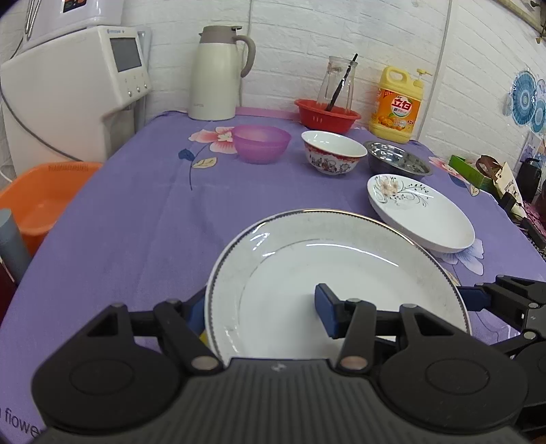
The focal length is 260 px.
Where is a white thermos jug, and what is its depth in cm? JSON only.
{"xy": [217, 73], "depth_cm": 51.2}
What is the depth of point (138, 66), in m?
0.49
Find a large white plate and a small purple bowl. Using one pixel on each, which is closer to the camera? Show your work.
Large white plate: at (260, 312), depth: about 13.5 cm
Small purple bowl: at (258, 144), depth: about 36.3 cm
Comparison: 13.5 < 36.3
Closer to the camera: large white plate
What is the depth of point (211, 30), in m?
0.46
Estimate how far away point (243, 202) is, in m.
0.30
